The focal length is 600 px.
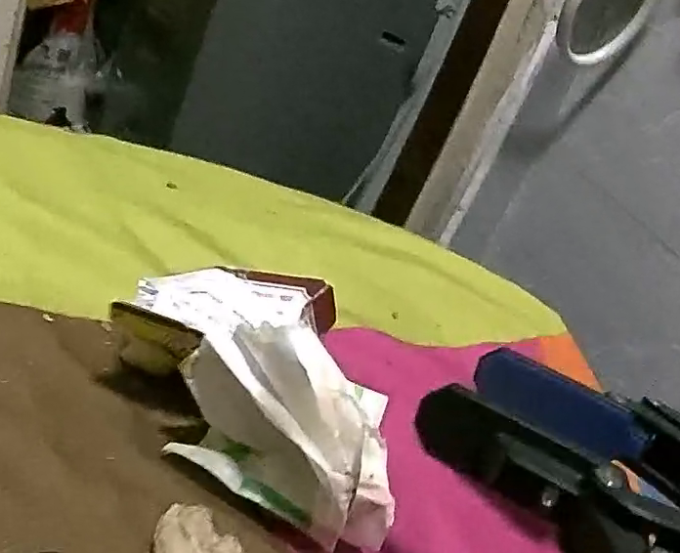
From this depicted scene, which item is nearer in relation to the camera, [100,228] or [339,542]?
[339,542]

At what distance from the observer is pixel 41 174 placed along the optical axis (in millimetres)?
250

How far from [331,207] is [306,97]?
0.906 m

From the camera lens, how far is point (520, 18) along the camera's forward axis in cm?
87.3

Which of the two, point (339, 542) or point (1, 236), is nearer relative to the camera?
point (339, 542)

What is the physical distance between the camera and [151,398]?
169 mm

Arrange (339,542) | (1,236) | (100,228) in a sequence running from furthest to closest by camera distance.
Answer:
1. (100,228)
2. (1,236)
3. (339,542)

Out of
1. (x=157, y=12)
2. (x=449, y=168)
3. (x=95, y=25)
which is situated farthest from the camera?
(x=95, y=25)

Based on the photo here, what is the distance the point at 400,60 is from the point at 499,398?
1183mm

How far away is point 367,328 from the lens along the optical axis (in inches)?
9.87

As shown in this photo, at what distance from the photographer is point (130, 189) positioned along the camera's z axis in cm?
27.4

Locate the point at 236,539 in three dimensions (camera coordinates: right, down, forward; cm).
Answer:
(-2.4, 6.5, 13.8)

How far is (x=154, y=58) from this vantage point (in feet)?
3.946

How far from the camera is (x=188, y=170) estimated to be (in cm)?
32.2

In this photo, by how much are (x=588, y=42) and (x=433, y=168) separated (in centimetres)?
36.2

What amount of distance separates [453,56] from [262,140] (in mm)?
429

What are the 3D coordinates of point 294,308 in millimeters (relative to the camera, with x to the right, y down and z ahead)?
(-14, 10, 188)

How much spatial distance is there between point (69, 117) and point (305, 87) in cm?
67.6

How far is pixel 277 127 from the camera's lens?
1.197m

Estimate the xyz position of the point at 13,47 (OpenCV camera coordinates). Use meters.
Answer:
(-0.355, -0.293, 0.599)

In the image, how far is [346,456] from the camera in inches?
5.47

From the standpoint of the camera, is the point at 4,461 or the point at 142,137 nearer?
the point at 4,461

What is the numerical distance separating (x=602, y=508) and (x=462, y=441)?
0.124 ft
